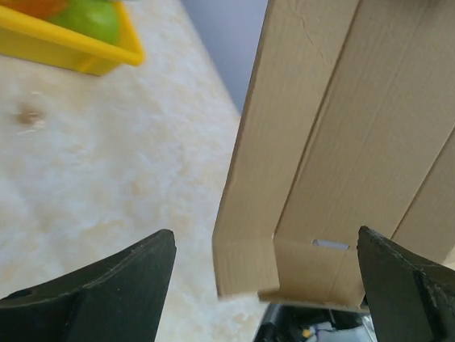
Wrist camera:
(1) how far do the fingers have to go forward to get to the yellow tray at (29,38)
Solution: 20 cm
(2) how far do the fingers have to go forward to get to the box at (379,117)
Solution: 7 cm
(3) Is the gripper currently to the right of the box at (379,117), so that it must move left? (yes/no)
Solution: no
